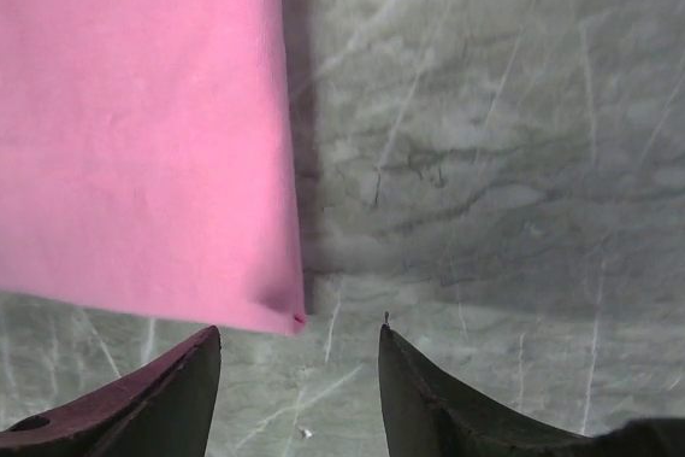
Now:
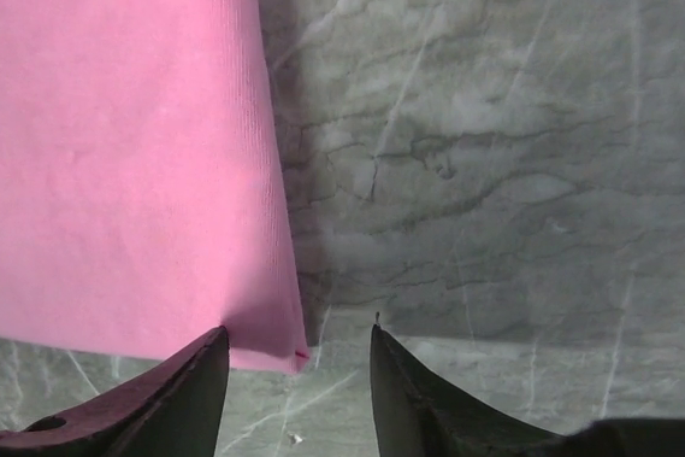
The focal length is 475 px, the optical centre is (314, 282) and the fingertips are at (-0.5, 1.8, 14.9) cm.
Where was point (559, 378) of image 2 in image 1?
[545, 372]
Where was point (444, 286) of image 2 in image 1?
[439, 284]
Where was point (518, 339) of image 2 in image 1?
[505, 334]
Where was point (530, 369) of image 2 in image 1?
[518, 363]
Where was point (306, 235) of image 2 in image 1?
[319, 237]
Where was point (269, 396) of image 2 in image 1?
[282, 389]
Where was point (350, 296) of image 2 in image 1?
[357, 293]
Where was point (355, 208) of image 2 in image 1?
[362, 212]
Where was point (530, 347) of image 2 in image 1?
[517, 342]
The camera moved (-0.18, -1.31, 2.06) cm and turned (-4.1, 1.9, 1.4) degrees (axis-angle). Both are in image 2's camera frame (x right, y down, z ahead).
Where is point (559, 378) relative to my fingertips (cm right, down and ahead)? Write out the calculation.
Same point in image 1: (545, 372)
Lens distortion: small
With the camera's turn undone = (545, 372) rotated by (4.1, -1.9, -1.4) degrees = (525, 331)
Parallax in y = 331 - 378 = -47 px
Pixels from centre = 331 - 282 = 49 px
Depth = (focal length * move down - pixels from centre * move ahead) / parallax = (475 * (-1.31) - 49 * 2.06) / (-47) = (-622.25 - 100.94) / (-47) = -723.19 / (-47) = 15.4 cm
Right of the camera = (x - centre x) * depth / focal length = (559 - 314) * 15.4 / 475 = 7.9 cm
Down from the camera = (y - centre y) * depth / focal length = (378 - 282) * 15.4 / 475 = 3.1 cm
From the fingertips = (right, down, depth) - fingertips = (7.9, 3.1, 15.4) - (-0.5, 1.8, 14.9) = (8.4, 1.3, 0.5) cm
Between the fingers? no
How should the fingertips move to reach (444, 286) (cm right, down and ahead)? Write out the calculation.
Same point in image 1: (439, 284)
Lens distortion: small
With the camera's turn undone = (439, 284) rotated by (4.1, -1.9, -1.4) degrees = (422, 247)
Parallax in y = 247 - 286 = -39 px
Pixels from centre = 247 - 282 = -35 px
Depth = (focal length * move down - pixels from centre * move ahead) / parallax = (475 * (-1.31) - (-35) * 2.06) / (-39) = (-622.25 - (-72.1)) / (-39) = -550.15 / (-39) = 14.1 cm
Right of the camera = (x - centre x) * depth / focal length = (444 - 314) * 14.1 / 475 = 3.9 cm
Down from the camera = (y - centre y) * depth / focal length = (286 - 282) * 14.1 / 475 = 0.1 cm
From the fingertips = (right, down, depth) - fingertips = (3.9, 0.1, 14.1) - (-0.5, 1.8, 14.9) = (4.4, -1.7, -0.8) cm
Between the fingers? maybe
